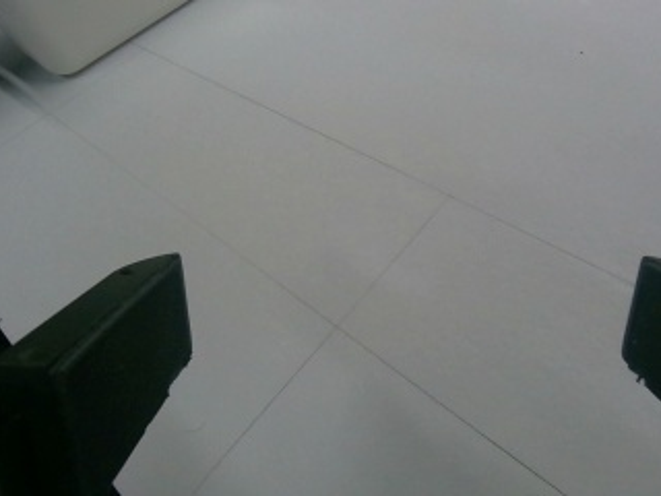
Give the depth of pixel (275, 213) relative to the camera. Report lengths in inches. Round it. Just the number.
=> 10
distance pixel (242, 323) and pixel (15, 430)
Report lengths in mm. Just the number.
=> 164
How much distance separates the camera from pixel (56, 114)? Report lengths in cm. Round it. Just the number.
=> 36
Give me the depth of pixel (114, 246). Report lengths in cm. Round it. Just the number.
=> 27
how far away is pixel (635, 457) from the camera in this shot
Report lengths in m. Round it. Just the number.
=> 0.15
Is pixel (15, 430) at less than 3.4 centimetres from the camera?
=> No
